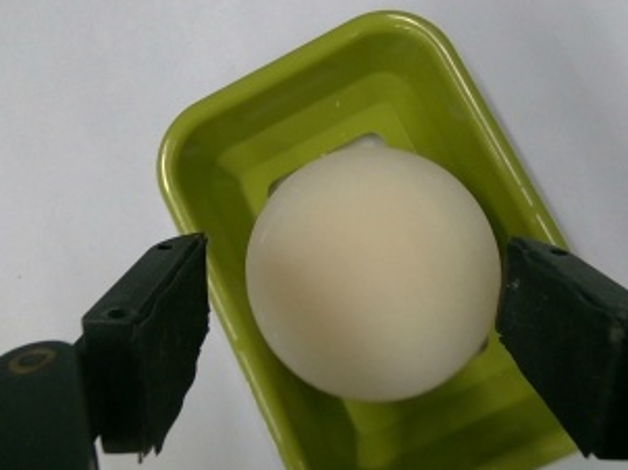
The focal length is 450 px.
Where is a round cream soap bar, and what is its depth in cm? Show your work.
Position in the image: (373, 260)
Edge pixels: (316, 160), (429, 387)
Size in the image = sqrt((429 - 316)^2 + (387 - 160)^2) = 254 px
Actual size ≈ 6.3 cm
Distance from the camera = focal length * actual size / size in the image = 450 * 6.3 / 254 = 11.2 cm
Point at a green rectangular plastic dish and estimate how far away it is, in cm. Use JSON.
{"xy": [375, 77], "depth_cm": 14.4}
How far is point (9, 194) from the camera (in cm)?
17.5
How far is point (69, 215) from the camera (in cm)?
17.1
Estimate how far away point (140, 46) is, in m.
0.17
